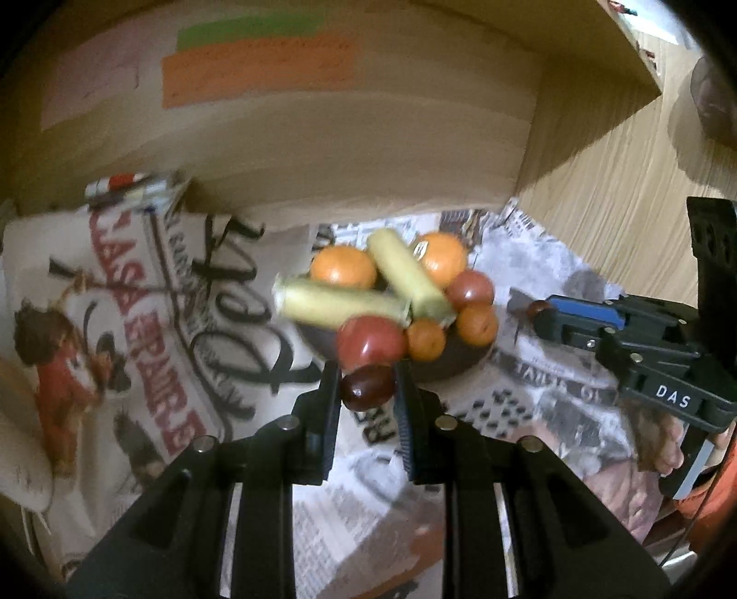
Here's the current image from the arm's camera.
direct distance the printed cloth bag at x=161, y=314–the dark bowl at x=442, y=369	0.241 m
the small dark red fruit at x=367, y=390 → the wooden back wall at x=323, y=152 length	0.278 m
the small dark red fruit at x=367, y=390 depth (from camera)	0.111 m
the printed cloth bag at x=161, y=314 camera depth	0.197 m
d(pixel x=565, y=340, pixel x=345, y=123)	0.301 m
